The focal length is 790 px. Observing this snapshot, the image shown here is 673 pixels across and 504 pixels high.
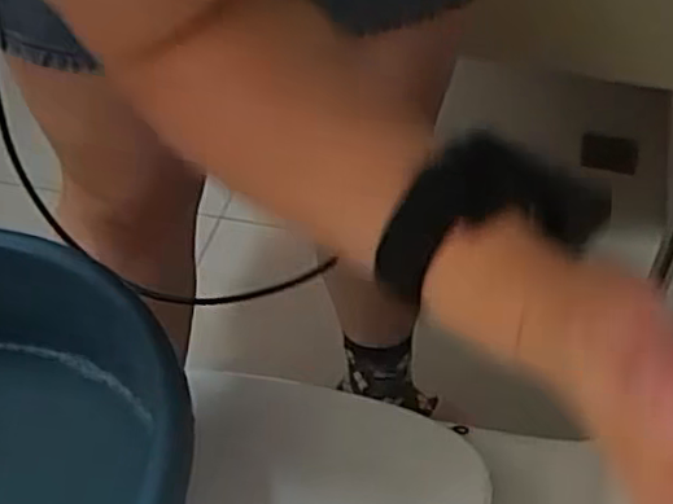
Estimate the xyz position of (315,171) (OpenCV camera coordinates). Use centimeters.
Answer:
(-0.7, -3.4, 36.7)

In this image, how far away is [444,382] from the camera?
0.956 metres

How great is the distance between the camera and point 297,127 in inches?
14.28

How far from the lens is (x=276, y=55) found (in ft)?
1.174

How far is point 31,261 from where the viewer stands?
0.513 meters

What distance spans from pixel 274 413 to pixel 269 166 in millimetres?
211

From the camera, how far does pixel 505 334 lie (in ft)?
0.949

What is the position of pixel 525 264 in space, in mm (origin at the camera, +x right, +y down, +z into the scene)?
(71, 5, 289)

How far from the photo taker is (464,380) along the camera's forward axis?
0.957m

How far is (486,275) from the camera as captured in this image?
292mm

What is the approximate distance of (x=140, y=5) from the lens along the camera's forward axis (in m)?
0.331

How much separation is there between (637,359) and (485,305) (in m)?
0.082

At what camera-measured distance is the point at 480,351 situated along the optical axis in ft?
3.187

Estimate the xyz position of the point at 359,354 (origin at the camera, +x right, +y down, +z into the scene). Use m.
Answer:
(0.031, 0.119, 0.907)

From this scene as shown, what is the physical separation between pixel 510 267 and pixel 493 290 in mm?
11

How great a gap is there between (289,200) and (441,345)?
642mm
